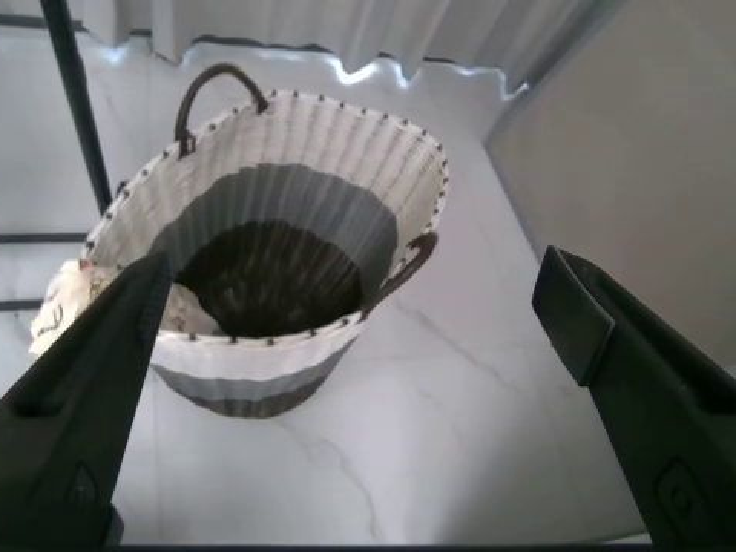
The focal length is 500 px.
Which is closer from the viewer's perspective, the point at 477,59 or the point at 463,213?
the point at 463,213

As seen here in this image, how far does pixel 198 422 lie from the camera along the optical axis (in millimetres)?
872

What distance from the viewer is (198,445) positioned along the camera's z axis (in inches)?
33.69

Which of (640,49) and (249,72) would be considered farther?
(249,72)

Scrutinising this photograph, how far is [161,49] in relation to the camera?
1.201m

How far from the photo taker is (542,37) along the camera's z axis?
152.3 centimetres

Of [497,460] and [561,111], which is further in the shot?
[561,111]

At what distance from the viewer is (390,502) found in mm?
926

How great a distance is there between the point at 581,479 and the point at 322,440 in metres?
0.565

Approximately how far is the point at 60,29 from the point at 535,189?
1136 millimetres

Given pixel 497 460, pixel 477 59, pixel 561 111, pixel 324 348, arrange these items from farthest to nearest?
1. pixel 477 59
2. pixel 561 111
3. pixel 497 460
4. pixel 324 348

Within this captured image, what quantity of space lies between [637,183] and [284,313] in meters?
0.792

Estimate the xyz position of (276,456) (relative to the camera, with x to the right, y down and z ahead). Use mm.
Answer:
(-167, 329, 894)

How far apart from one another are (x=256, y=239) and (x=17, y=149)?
582mm

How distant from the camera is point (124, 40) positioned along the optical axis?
1205 millimetres

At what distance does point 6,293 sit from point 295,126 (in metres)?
0.632

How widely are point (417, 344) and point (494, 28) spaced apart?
1006mm

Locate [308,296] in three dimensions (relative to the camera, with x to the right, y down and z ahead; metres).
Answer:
(-0.122, 0.042, 1.007)

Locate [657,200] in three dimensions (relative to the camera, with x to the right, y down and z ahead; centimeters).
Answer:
(58.8, -15.5, 107.4)

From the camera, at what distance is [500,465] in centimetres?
103.4

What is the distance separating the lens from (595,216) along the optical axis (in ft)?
3.915

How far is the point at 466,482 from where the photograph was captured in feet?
3.261

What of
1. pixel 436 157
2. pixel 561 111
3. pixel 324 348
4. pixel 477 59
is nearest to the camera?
pixel 324 348
